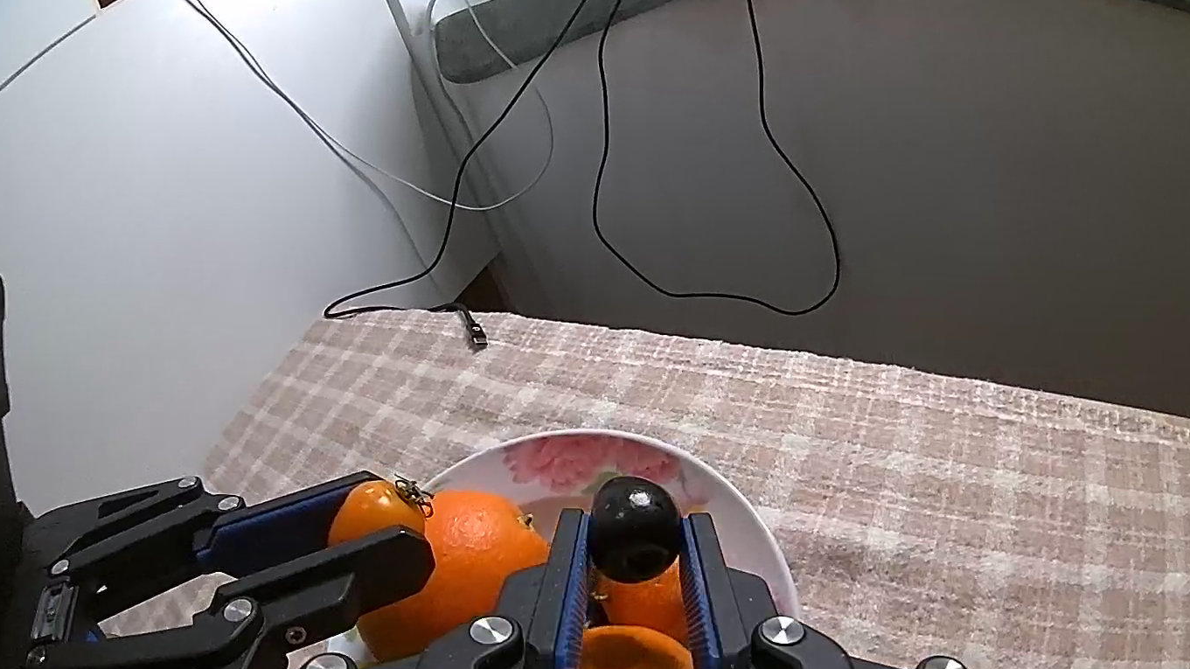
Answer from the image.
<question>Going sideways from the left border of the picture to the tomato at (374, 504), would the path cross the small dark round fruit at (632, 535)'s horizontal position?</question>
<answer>No</answer>
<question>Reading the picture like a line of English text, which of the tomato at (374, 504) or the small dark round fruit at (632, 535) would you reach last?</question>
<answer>The small dark round fruit</answer>
